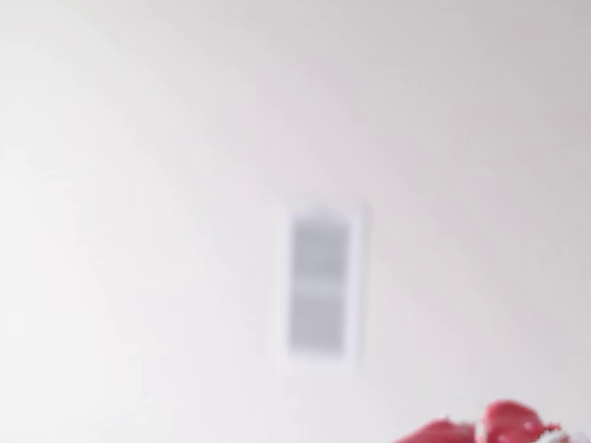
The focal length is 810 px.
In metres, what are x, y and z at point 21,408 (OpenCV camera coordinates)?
(-0.426, 0.274, 1.116)

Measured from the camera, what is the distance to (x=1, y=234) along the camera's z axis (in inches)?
42.74

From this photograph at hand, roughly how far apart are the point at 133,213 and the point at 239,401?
0.264 meters

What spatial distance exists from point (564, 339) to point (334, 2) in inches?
17.04

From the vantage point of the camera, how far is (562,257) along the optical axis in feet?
2.547

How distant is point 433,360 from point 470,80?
11.82 inches

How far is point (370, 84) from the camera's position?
0.838 m

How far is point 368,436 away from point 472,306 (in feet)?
0.648

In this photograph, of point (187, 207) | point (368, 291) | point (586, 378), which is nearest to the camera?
point (586, 378)

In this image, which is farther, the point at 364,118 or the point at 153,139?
the point at 153,139

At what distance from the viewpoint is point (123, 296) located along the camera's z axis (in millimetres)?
1002

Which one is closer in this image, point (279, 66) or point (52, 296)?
point (279, 66)

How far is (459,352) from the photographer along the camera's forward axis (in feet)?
2.730

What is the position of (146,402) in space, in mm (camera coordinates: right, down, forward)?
(-200, 233, 1011)

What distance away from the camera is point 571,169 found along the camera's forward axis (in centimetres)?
76.2

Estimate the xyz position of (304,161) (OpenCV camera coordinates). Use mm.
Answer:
(9, -66, 879)

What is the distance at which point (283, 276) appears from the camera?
0.906 metres

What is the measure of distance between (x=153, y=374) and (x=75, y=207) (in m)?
0.240

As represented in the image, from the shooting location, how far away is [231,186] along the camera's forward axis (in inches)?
36.20

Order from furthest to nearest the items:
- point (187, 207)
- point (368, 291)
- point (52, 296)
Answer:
1. point (52, 296)
2. point (187, 207)
3. point (368, 291)

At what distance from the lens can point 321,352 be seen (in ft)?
2.946

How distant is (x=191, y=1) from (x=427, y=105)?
1.037ft

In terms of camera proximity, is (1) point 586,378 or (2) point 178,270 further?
(2) point 178,270
